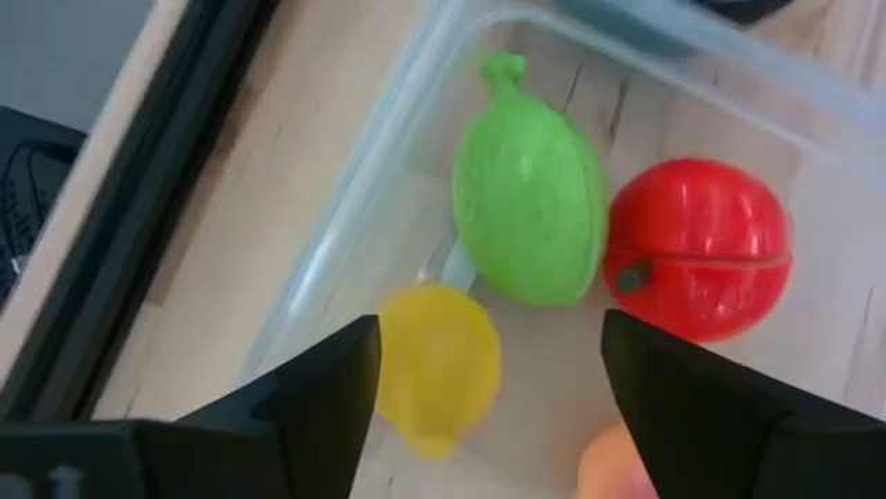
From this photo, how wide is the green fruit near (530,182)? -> 4.6 centimetres, roughly.
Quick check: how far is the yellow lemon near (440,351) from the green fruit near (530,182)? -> ~5.4 centimetres
